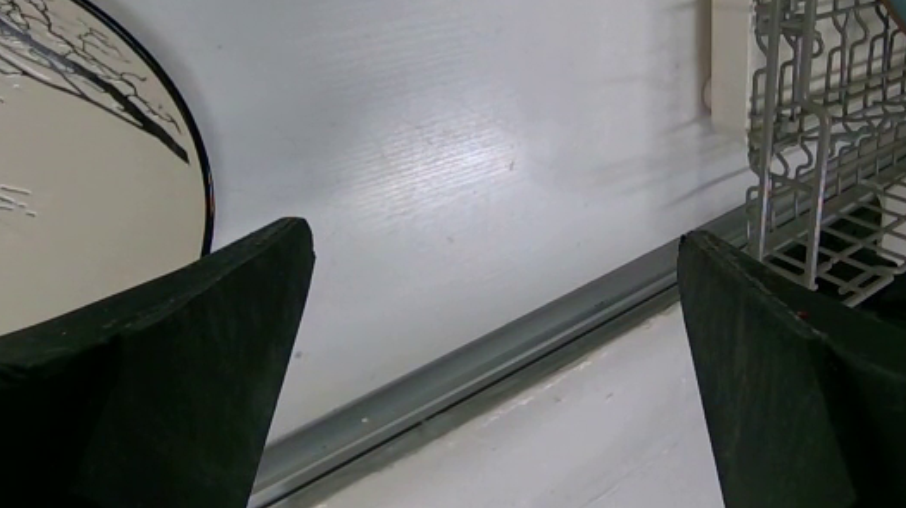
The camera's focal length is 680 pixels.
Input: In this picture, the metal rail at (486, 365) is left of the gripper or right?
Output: left
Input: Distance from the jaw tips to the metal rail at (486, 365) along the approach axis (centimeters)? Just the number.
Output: 9.8
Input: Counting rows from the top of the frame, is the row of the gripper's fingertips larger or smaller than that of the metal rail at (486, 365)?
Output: smaller
